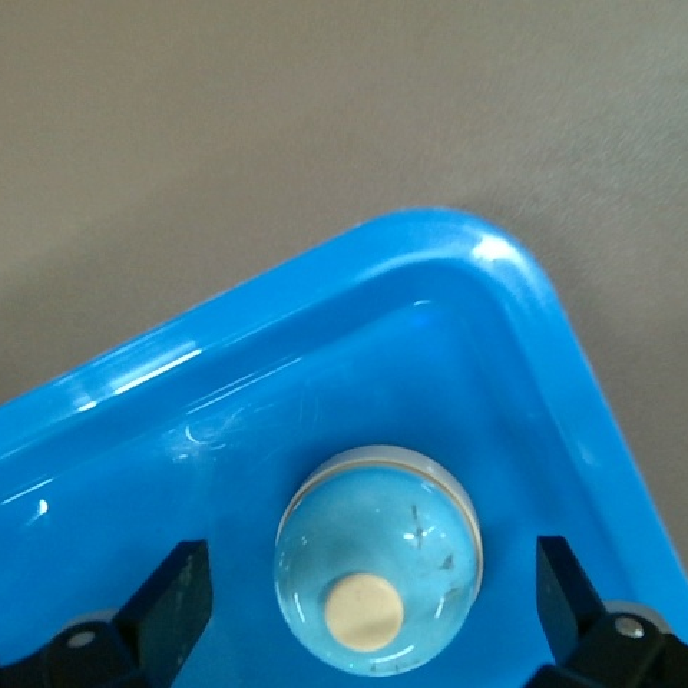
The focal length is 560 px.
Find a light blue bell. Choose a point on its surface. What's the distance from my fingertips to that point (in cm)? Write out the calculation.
Where the fingertips would meet: at (372, 548), depth ≈ 16.4 cm
Light blue bell: at (379, 556), depth ≈ 14.8 cm
Forward = object depth - fingertip depth = 14.8 - 16.4 = -1.6 cm
Right of the fingertips ≈ 0.3 cm
Down from the fingertips ≈ -0.3 cm
Distance = sqrt(forward^2 + right^2 + down^2) = sqrt((-1.6)^2 + 0.3^2 + (-0.3)^2) = 1.7 cm
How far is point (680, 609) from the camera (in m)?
0.147
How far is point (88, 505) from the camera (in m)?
0.189
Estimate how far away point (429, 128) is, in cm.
17.3
